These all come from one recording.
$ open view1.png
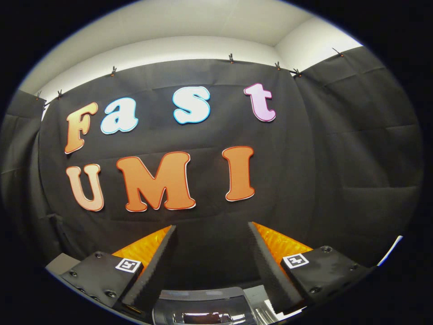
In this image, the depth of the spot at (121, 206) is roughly 65.0 cm.
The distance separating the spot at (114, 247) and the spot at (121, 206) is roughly 39.4 cm.
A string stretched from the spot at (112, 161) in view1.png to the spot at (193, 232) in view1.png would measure 61.3 cm.
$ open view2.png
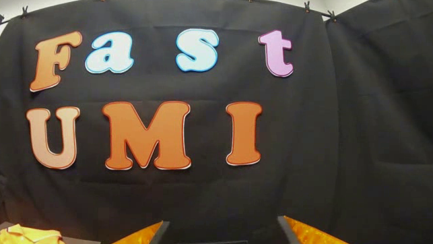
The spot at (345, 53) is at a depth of 106.8 cm.
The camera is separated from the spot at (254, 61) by 102.5 cm.
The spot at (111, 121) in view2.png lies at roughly 88.2 cm from the camera.
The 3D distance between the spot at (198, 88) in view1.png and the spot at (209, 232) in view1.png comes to 92.4 cm.
